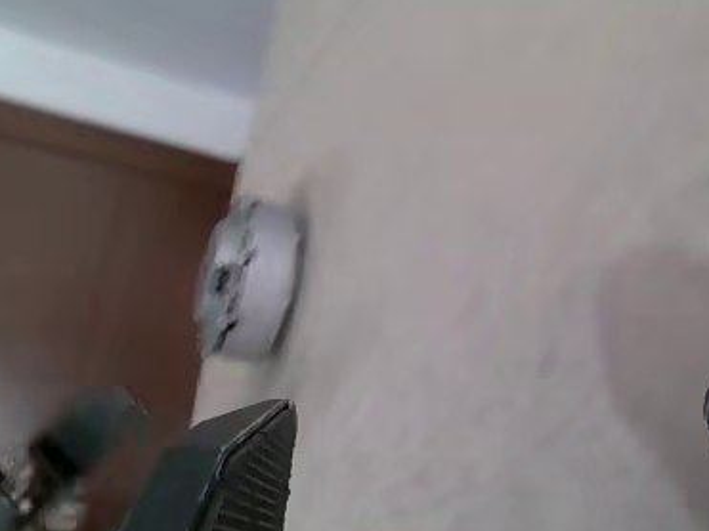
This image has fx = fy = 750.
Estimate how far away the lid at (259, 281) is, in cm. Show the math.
Real span ≈ 5.3 cm
Endpoints: (200, 272), (296, 288)
Apparent span = √((296 − 200)² + (288 − 272)²) = 97 px
Distance = focal length × real span ÷ apparent span = 750 × 5.3 ÷ 97 = 41.0 cm
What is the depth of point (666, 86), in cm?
14.7
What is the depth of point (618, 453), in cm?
13.8
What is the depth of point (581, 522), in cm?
14.4
